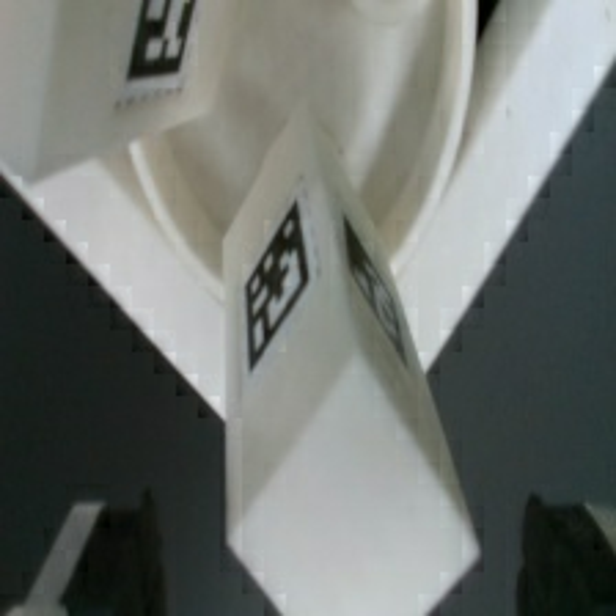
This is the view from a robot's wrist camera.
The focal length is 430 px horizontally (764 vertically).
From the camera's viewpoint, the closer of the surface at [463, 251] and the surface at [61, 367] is the surface at [463, 251].
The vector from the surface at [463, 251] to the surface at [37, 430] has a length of 18.0 centimetres.
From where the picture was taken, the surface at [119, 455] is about 19.2 centimetres away.
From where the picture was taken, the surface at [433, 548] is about 8.5 centimetres away.
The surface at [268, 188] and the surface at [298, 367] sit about 4.6 centimetres from each other.
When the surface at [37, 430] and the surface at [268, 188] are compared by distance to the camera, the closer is the surface at [268, 188].
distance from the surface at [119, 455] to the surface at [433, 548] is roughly 15.3 centimetres
